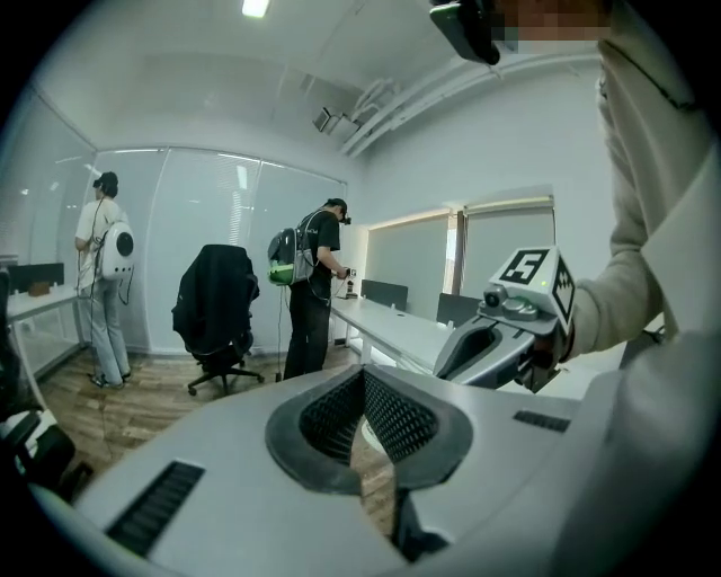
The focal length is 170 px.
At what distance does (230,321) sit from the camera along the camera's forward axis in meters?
0.93

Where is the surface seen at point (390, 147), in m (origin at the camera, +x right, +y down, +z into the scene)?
(0.393, -1.912, 1.953)

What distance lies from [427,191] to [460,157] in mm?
443

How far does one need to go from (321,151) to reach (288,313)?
7.566 feet

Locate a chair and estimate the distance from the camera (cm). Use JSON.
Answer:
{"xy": [214, 310], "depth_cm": 82.5}

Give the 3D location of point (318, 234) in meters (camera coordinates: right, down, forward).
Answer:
(-0.324, -0.377, 1.218)

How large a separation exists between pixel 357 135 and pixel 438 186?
1.30 metres

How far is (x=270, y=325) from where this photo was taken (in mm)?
1970

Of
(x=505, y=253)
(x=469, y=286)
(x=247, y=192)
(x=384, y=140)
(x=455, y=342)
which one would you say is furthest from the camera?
(x=384, y=140)

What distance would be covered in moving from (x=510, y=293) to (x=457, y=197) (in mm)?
1463

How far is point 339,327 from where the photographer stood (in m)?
2.54

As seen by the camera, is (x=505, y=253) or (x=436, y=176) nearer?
(x=505, y=253)

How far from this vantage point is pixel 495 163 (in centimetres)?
94.1

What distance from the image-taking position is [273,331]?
1988 mm

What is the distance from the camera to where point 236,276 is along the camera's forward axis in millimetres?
975

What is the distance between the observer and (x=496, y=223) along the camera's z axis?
1121 millimetres

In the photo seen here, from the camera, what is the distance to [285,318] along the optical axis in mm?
2064

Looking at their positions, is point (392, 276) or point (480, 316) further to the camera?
point (392, 276)
